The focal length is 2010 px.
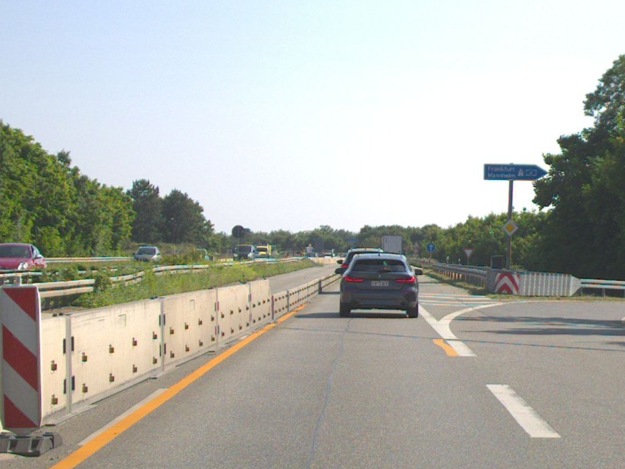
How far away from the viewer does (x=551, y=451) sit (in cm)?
1483

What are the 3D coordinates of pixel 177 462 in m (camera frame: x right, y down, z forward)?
(-0.94, 1.57, 14.01)

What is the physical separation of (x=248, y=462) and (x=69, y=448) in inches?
55.2

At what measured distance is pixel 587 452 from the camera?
14.7 metres

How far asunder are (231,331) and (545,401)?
10130 millimetres

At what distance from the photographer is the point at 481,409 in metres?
18.3

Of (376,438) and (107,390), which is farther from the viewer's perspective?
(107,390)

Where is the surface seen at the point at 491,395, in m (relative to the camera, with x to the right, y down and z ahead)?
(1.79, 1.60, 20.00)

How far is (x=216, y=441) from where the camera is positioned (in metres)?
15.5

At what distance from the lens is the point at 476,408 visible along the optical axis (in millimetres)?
18654

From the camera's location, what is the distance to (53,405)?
48.0ft

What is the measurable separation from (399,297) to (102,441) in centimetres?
2879

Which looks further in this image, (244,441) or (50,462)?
(244,441)

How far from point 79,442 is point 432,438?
8.89ft

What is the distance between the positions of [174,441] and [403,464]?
2308mm

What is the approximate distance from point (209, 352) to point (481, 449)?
36.4ft

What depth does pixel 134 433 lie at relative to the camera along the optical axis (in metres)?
16.0

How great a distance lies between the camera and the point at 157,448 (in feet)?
48.7

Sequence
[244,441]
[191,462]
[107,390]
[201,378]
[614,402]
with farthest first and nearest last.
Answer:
[201,378] > [614,402] > [107,390] > [244,441] > [191,462]

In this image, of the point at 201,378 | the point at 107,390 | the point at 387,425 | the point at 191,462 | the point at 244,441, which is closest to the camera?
the point at 191,462

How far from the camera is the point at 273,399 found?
64.3 ft

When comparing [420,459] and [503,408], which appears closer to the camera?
[420,459]

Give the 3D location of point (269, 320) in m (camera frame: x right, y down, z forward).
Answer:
(-0.76, 1.50, 35.55)
